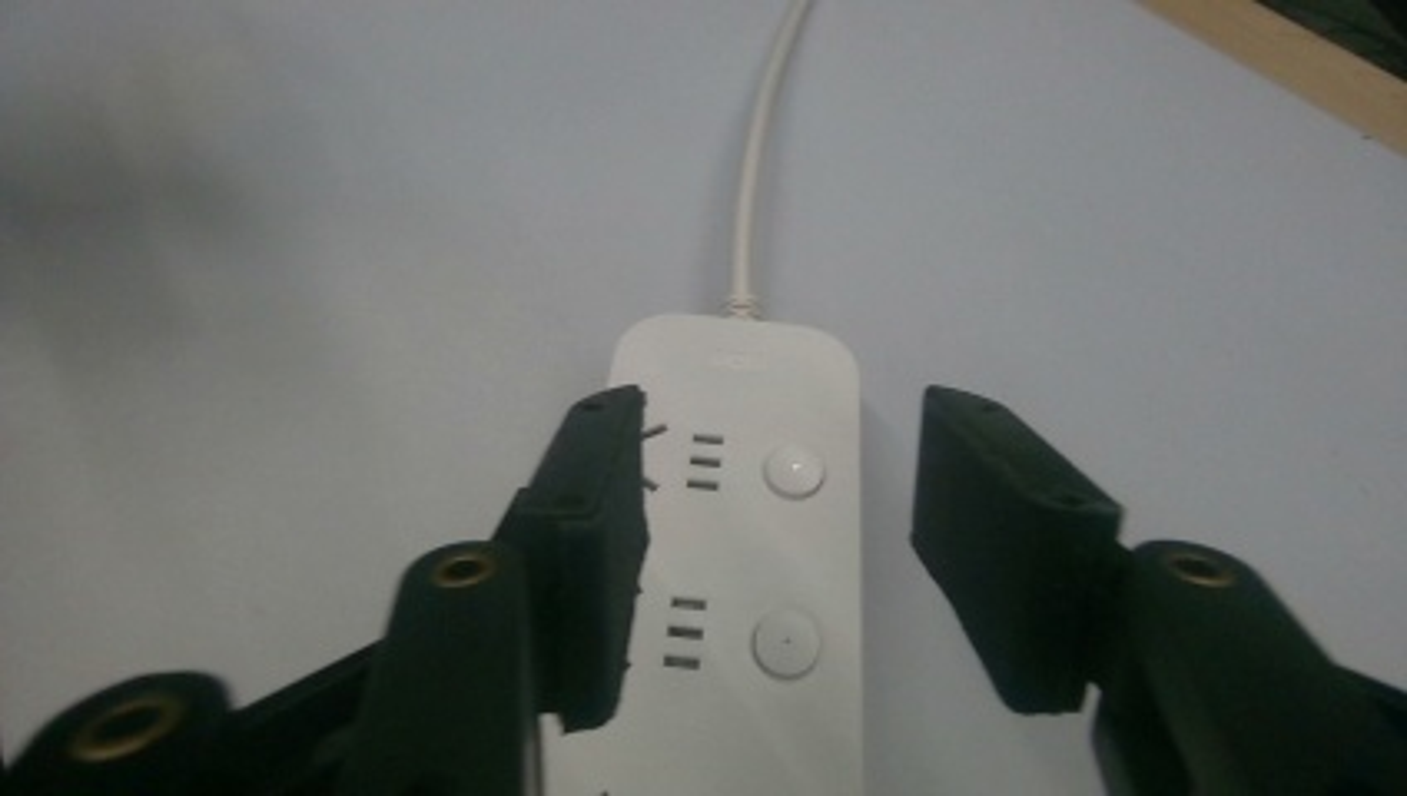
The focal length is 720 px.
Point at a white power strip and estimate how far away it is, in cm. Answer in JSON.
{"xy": [741, 718], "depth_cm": 14.9}
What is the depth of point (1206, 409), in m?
0.234
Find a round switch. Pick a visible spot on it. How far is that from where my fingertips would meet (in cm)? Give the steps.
Where the fingertips would meet: pixel (759, 439), depth ≈ 11.2 cm
Round switch: pixel (788, 635), depth ≈ 15.7 cm
Forward = object depth - fingertip depth = 15.7 - 11.2 = 4.5 cm
Right of the fingertips ≈ 1.0 cm
Down from the fingertips ≈ 4.5 cm
Total distance = √(forward² + right² + down²) = √(4.5² + 1.0² + 4.5²) = 6.4 cm
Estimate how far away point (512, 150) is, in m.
0.288
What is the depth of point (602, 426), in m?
0.092
